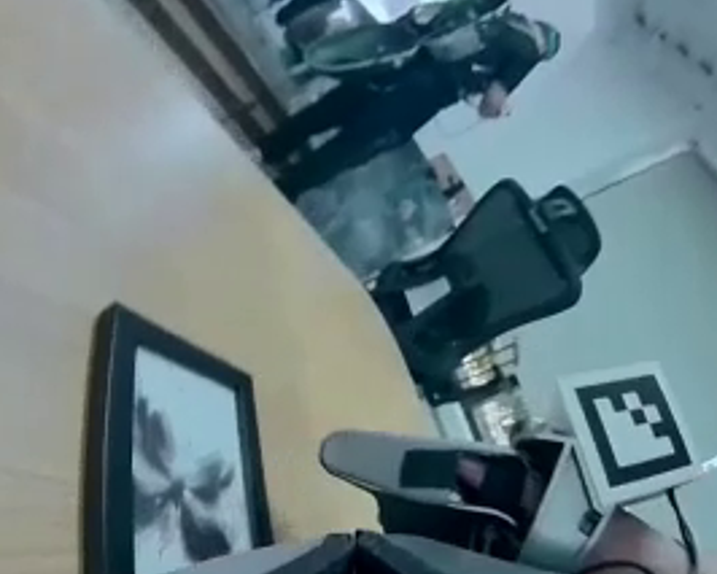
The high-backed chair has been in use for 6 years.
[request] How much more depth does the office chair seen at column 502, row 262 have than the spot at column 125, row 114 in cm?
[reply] 101 cm
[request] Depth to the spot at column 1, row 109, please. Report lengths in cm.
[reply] 16 cm
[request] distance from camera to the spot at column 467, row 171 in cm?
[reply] 278 cm
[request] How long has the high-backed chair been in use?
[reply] 6 years
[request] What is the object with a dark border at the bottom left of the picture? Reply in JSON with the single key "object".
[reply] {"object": "picture frame"}
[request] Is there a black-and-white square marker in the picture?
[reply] Yes, there is a black-and-white square marker on the right.
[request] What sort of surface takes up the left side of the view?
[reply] It is a light, wood-coloured tabletop.
